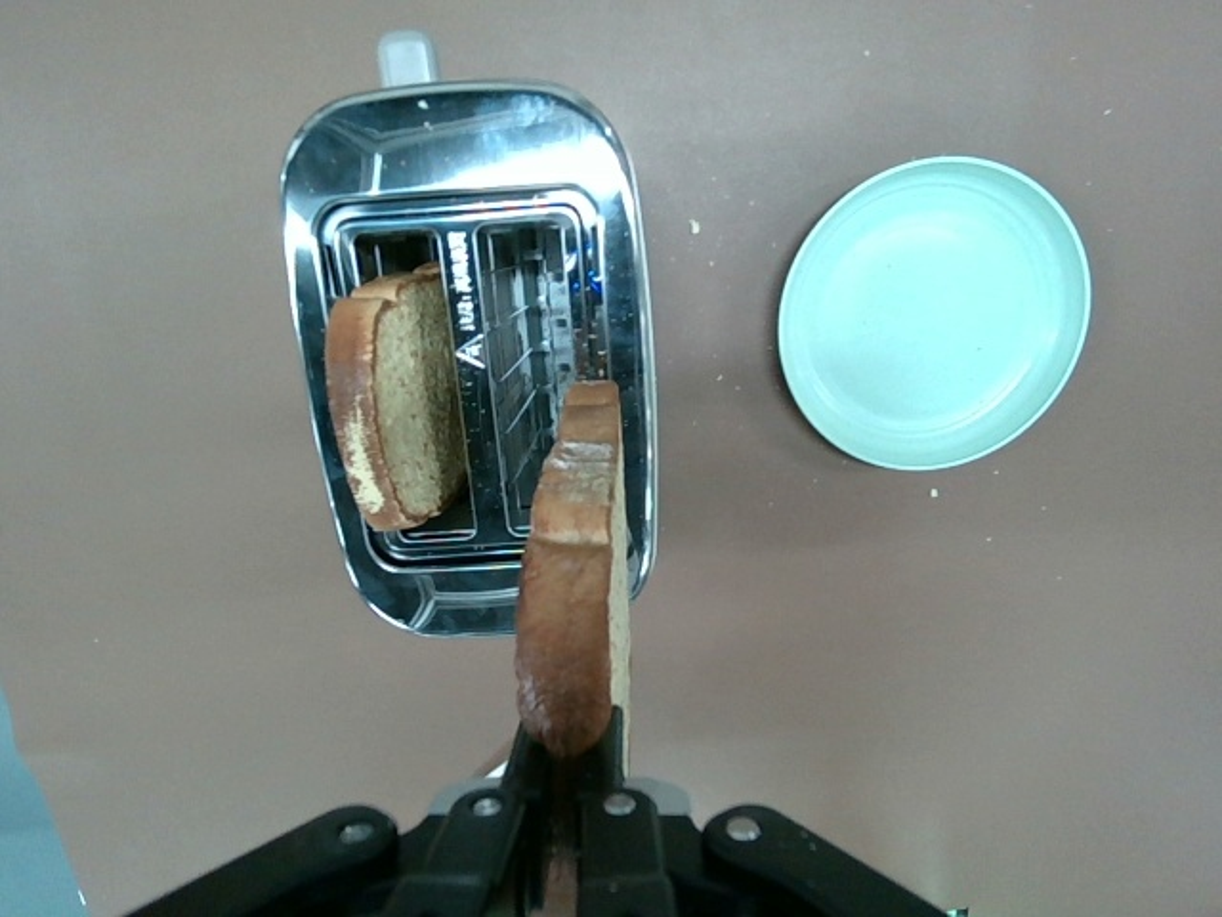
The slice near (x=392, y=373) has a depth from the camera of 29.5 cm.
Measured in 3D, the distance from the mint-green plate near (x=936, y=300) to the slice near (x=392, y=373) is 36.2 cm.
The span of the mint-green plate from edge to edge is 19.8 cm.
